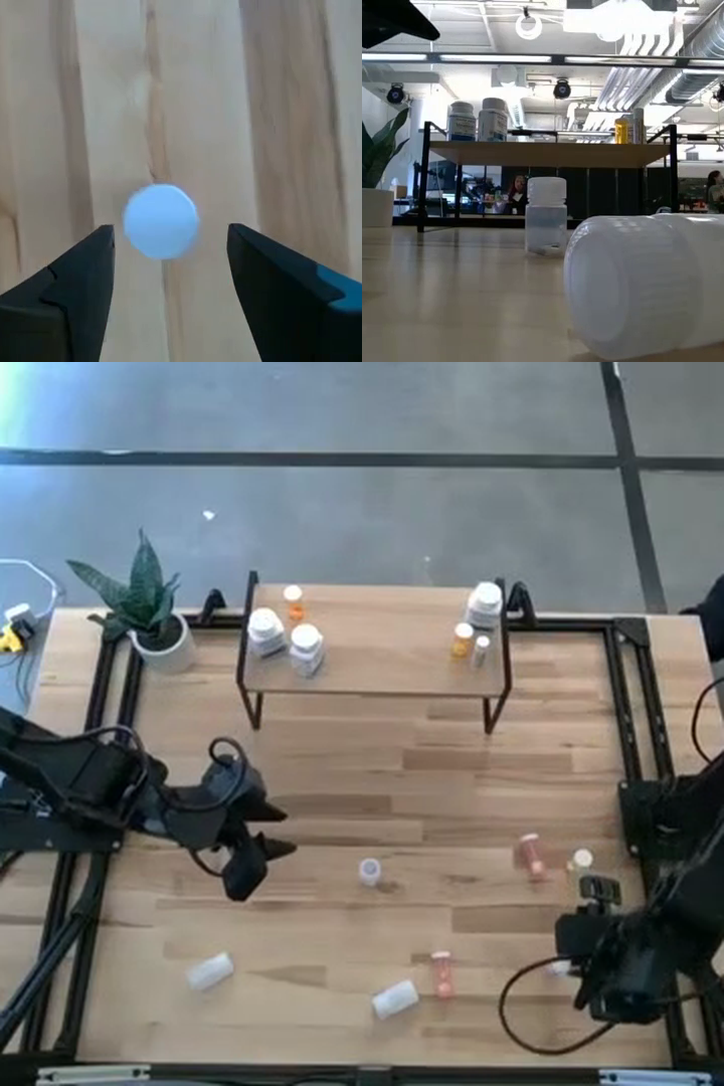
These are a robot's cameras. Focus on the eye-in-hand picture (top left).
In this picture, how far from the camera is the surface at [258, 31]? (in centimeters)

17.6 centimeters.

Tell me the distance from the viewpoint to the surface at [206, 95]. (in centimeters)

17.7 centimeters.

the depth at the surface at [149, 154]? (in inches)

7.0 inches.

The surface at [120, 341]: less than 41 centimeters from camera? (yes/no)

Yes.

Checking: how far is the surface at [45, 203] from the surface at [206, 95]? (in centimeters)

10.7 centimeters.

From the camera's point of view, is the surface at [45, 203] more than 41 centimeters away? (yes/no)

No.

